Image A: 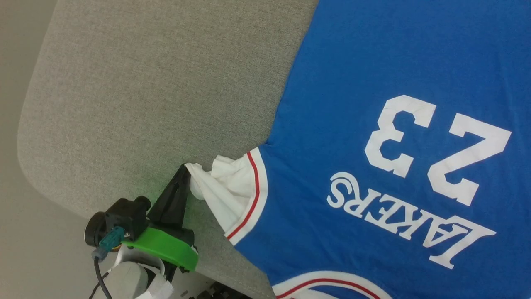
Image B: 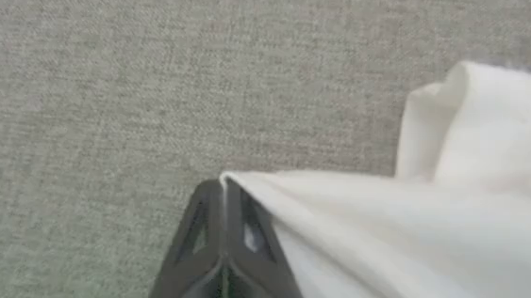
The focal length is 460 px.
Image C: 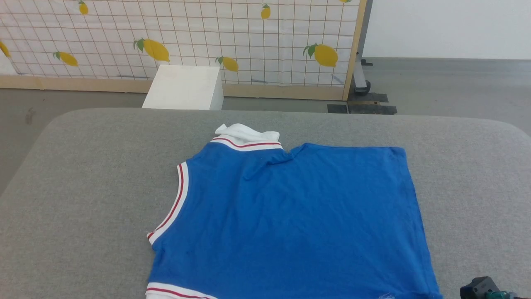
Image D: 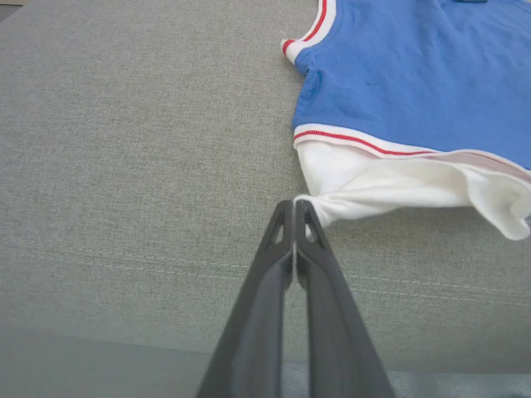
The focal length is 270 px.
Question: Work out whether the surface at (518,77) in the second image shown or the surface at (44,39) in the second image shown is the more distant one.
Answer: The surface at (44,39) in the second image shown.

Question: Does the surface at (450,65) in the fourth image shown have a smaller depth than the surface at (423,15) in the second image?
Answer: No.

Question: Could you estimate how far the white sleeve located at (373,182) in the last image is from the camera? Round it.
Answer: 6 inches.

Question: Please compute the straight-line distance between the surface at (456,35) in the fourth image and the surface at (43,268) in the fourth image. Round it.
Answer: 15 inches.

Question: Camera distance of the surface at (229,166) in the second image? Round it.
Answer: 4 inches.

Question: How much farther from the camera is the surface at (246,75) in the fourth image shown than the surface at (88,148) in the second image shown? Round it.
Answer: 4 inches.

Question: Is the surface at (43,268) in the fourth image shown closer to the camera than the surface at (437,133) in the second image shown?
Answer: No.

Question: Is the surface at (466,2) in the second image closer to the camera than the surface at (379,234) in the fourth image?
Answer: Yes.

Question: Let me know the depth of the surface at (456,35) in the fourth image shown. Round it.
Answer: 10 inches.

